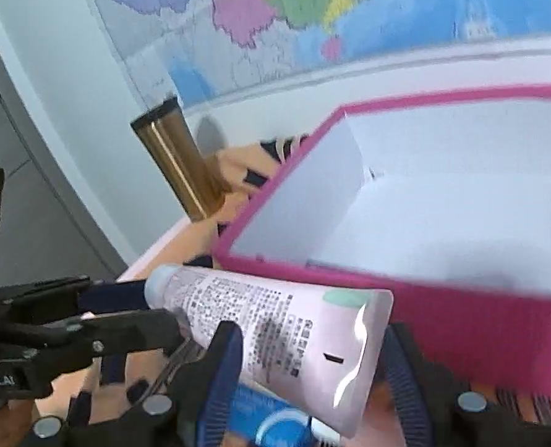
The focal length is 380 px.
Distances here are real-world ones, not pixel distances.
What distance is there between the spot at x=487, y=133 and the spot at x=97, y=244? Round it. -> 147 cm
What distance is there between the spot at x=462, y=171 and the spot at x=358, y=97? Round it. -> 17 cm
What distance is there between the spot at x=120, y=128 and the spot at x=373, y=90? Round it. -> 72 cm
